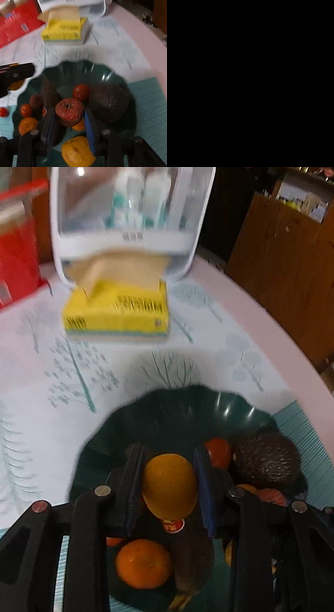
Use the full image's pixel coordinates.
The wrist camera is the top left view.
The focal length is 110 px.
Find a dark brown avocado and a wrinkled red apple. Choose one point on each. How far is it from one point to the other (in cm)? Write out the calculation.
Dark brown avocado: pixel (107, 102), depth ≈ 14.3 cm
Wrinkled red apple: pixel (69, 112), depth ≈ 10.8 cm
Gap in the image plane ≈ 5.1 cm
Depth gap = 14.3 − 10.8 = 3.5 cm
Distance = √(gap in the image plane² + depth gap²) = √(5.1² + 3.5²) = 6.2 cm
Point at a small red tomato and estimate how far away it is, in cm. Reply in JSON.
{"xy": [3, 111], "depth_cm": 22.9}
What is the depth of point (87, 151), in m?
0.120
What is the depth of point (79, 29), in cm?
27.2
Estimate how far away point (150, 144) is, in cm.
13.3
